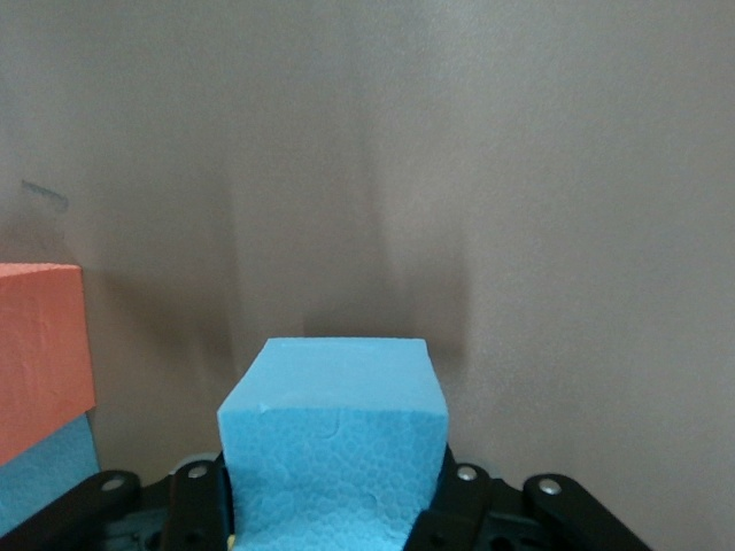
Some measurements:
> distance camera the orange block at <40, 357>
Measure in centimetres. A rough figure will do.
16cm
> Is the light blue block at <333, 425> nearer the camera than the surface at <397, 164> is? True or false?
True
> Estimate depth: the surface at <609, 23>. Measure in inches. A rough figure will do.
6in
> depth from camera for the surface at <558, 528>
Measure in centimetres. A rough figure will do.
9cm
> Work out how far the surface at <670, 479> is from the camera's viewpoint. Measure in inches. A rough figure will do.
7in
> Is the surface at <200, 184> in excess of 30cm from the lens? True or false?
False
